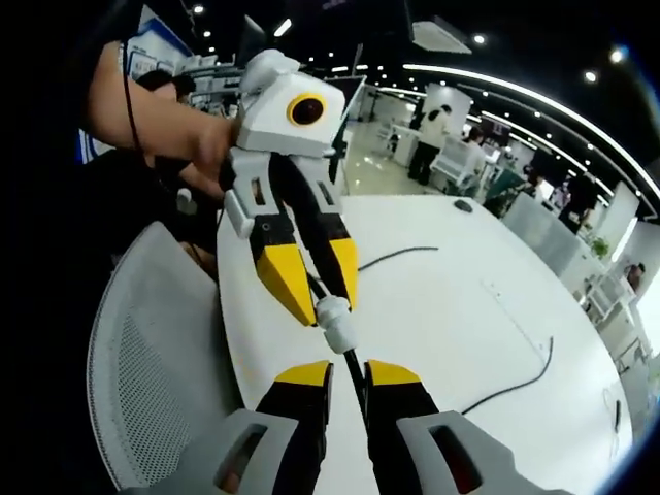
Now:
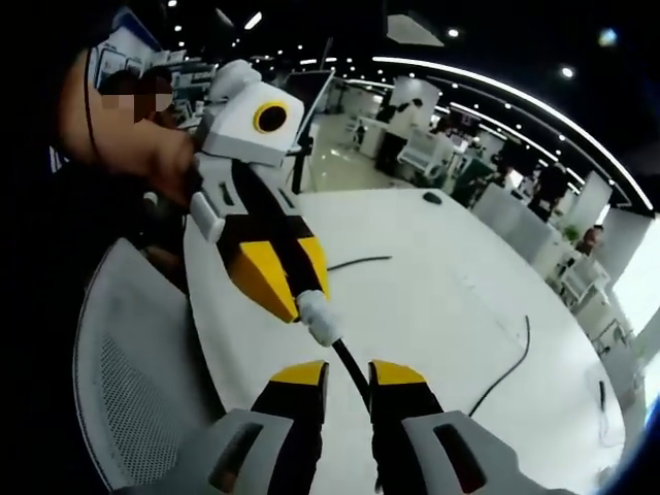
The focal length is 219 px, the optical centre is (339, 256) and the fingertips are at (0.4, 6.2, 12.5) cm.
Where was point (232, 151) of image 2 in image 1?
[267, 145]
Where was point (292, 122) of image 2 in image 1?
[330, 113]
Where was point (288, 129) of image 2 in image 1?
[326, 120]
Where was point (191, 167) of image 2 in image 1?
[226, 161]
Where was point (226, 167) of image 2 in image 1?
[262, 161]
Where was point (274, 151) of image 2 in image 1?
[313, 143]
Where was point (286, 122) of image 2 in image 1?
[323, 114]
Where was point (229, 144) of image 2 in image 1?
[263, 139]
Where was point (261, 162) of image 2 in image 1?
[300, 154]
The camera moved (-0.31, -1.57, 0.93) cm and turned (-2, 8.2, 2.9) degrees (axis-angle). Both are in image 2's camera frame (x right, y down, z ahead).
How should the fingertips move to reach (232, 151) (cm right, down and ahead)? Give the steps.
Same point in image 1: (267, 145)
Lens distortion: too large to triangulate
Estimated depth ≈ 14.1 cm
Right of the camera ≈ -8.4 cm
Down from the camera ≈ -8.2 cm
Offset = (right, down, depth) − fingertips = (-8.4, -8.2, 14.1) − (0.4, 6.2, 12.5) = (-8.8, -14.4, 1.6) cm
Between the fingers? no
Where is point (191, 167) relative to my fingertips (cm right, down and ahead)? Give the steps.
Same point in image 1: (226, 161)
Lens distortion: too large to triangulate
Estimated depth ≈ 13.6 cm
Right of the camera ≈ -12.0 cm
Down from the camera ≈ -7.2 cm
Offset = (right, down, depth) − fingertips = (-12.0, -7.2, 13.6) − (0.4, 6.2, 12.5) = (-12.4, -13.4, 1.1) cm
Between the fingers? no
